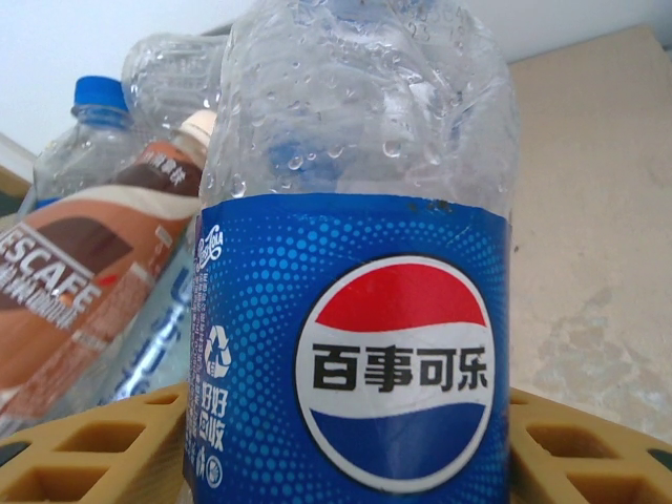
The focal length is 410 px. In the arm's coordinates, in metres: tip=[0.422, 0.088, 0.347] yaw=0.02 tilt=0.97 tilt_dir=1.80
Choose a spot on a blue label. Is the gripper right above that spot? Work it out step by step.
Blue label: pixel (352, 347)
Where the gripper would land: (336, 398)
Error right in the image ≈ 0.015 m
Error up in the image ≈ 0.001 m
Image right, in the arm's axes = (cos(yaw), sin(yaw)) = (cos(0.02), sin(0.02)) = (1.000, 0.020)
Image up, in the arm's axes = (-sin(yaw), cos(yaw)) = (-0.020, 1.000)
Move = error right × image right + error up × image up = 0.015 × (1.000, 0.020) + 0.001 × (-0.020, 1.000) = (0.015, 0.001) m
New position = tip + move = (0.422, 0.088) + (0.015, 0.001) = (0.437, 0.089) m
Distance to move = √(0.015² + 0.001²) = 0.015 m
Lined up (within 0.02 m)? 0.015 < 0.02, so yes
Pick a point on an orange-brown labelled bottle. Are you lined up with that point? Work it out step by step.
Orange-brown labelled bottle: pixel (74, 294)
Where the gripper would land: (336, 398)
Error right in the image ≈ -0.101 m
Error up in the image ≈ 0.039 m
Image right, in the arm's axes = (cos(yaw), sin(yaw)) = (cos(0.02), sin(0.02)) = (1.000, 0.020)
Image up, in the arm's axes = (-sin(yaw), cos(yaw)) = (-0.020, 1.000)
Move = error right × image right + error up × image up = -0.101 × (1.000, 0.020) + 0.039 × (-0.020, 1.000) = (-0.102, 0.037) m
New position = tip + move = (0.422, 0.088) + (-0.102, 0.037) = (0.320, 0.125) m
Distance to move = √((-0.102)² + 0.037²) = 0.109 m
Lined up (within 0.02 m)? 0.109 ≥ 0.02, so no
